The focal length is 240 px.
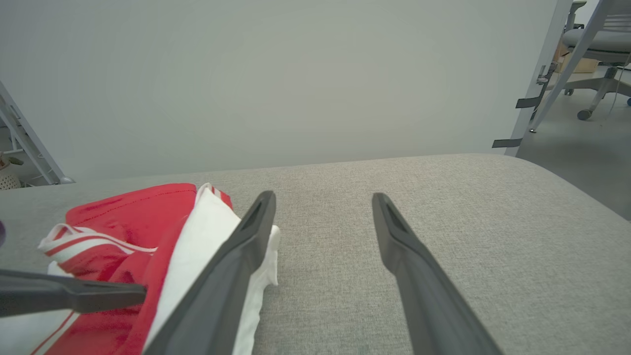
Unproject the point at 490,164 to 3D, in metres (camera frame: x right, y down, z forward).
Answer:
(0.255, -0.017, 0.343)

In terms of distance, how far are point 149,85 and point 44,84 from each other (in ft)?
0.850

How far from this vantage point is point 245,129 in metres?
0.557

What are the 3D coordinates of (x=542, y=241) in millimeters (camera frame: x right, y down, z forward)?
(209, 60, 214)

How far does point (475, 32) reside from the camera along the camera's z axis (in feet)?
1.423

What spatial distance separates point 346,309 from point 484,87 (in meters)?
0.532

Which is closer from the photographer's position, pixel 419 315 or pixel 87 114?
pixel 419 315

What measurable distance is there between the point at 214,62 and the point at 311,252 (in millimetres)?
446

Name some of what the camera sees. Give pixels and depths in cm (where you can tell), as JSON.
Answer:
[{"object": "pale wall", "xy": [295, 73], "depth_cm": 48.6}, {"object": "office chair", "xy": [597, 44]}]

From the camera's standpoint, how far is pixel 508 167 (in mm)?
334

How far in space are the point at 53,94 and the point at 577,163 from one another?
1883 mm

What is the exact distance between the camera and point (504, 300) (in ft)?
0.551

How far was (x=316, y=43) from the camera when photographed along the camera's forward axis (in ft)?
1.493

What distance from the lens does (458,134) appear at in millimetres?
543

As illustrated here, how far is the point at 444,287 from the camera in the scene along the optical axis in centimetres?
6.3

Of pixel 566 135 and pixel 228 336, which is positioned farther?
pixel 566 135

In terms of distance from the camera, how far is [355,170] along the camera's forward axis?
34.9 cm

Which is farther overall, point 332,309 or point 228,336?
point 332,309
